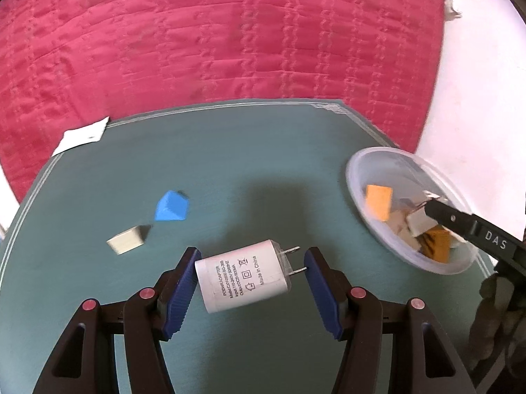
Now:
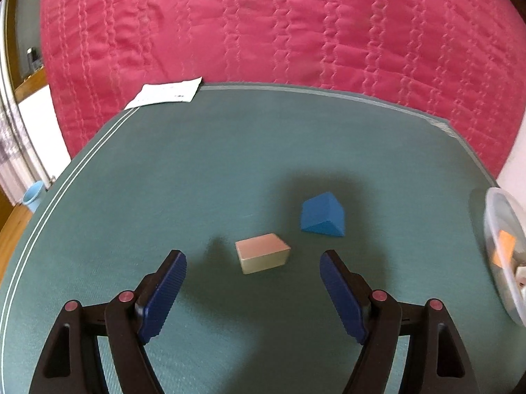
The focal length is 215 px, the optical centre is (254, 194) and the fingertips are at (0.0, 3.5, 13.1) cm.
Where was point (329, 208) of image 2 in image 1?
[169, 202]
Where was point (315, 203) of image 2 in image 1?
[163, 200]
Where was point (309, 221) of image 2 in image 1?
[160, 214]
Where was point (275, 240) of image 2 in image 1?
[133, 232]
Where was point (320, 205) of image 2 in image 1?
[165, 201]
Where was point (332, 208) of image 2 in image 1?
[172, 202]
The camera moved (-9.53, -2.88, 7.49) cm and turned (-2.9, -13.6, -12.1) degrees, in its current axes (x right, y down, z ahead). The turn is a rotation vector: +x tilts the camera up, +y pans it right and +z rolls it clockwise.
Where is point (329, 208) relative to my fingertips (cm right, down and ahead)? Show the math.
Same point in image 1: (169, 202)
Lens distortion: too large to triangulate
Depth by eye: about 15.8 cm
Right of the camera: about 5.7 cm
Down from the camera: about 1.1 cm
From the fingertips = (right, down, depth) - fingertips = (5.7, 1.1, 15.8) - (0.0, 3.5, 13.1) = (5.7, -2.4, 2.7) cm
Between the fingers? no
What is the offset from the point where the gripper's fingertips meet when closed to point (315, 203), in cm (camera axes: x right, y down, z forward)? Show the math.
Same point in image 1: (163, 200)
Lens distortion: too large to triangulate
Depth by eye: about 17.2 cm
Right of the camera = (x - centre x) * depth / focal length = (315 - 254) * 17.2 / 215 = 4.9 cm
Down from the camera = (y - centre y) * depth / focal length = (203 - 194) * 17.2 / 215 = 0.7 cm
From the fingertips = (right, down, depth) - fingertips = (4.9, 0.7, 17.2) - (0.0, 3.5, 13.1) = (4.9, -2.8, 4.1) cm
Between the fingers? no
